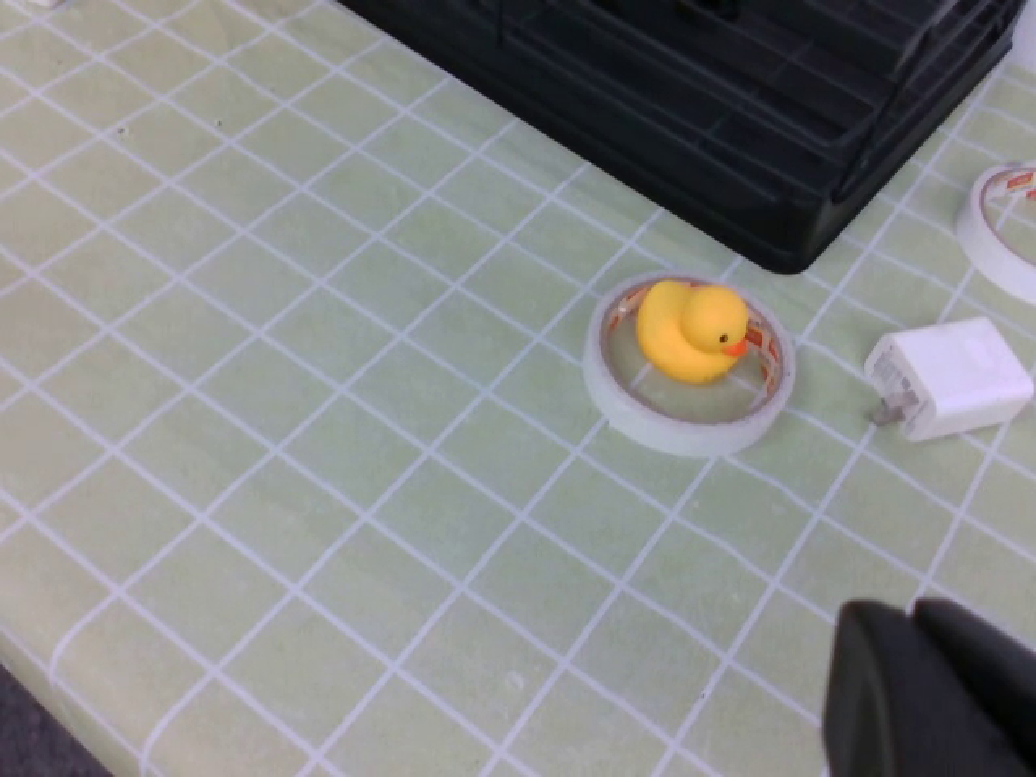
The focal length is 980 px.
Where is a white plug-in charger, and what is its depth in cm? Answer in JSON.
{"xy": [947, 379], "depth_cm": 39.6}
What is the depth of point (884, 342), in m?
0.41
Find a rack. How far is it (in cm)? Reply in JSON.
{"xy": [750, 114], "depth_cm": 47.3}
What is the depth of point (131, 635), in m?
0.32
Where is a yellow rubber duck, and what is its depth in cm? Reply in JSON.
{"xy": [692, 327], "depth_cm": 39.0}
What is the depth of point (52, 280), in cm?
40.1
